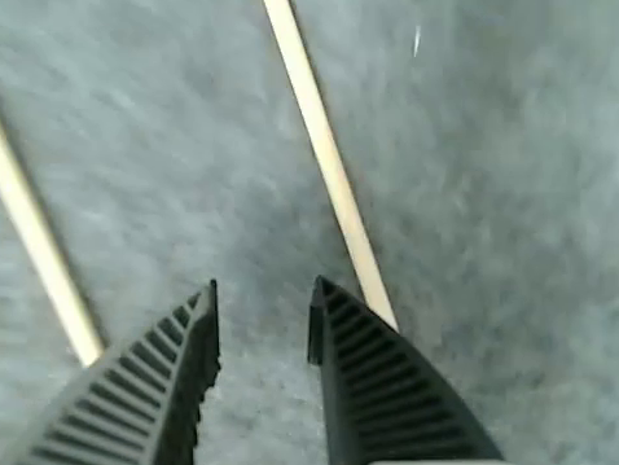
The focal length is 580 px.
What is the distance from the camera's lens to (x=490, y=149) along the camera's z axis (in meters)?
0.165

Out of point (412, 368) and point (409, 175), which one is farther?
point (409, 175)

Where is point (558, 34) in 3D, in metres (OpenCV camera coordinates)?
(0.067, -0.053, 0.163)

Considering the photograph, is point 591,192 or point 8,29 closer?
point 8,29

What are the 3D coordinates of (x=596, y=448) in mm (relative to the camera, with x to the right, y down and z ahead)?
(85, 64, 179)

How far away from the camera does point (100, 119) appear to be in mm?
147

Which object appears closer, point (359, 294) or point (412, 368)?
point (412, 368)

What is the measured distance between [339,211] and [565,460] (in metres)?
0.101

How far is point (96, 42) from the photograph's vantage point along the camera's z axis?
0.145 m

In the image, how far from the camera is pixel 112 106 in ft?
0.484

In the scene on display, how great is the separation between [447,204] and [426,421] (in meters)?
0.086

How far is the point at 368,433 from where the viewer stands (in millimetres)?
87

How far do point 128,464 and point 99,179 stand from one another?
0.289 feet

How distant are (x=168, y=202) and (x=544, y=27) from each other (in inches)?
4.36

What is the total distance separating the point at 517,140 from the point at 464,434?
10.2 cm

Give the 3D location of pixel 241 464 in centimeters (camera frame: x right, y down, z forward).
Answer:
(-1.9, 6.5, 16.3)

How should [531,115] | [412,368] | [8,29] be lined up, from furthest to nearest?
1. [531,115]
2. [8,29]
3. [412,368]

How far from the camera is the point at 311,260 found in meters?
0.159

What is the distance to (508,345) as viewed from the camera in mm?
171

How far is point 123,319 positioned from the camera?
0.505 ft

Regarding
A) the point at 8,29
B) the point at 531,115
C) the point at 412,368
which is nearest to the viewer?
the point at 412,368

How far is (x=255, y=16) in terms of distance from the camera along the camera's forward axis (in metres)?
0.150

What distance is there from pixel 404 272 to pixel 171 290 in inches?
2.53
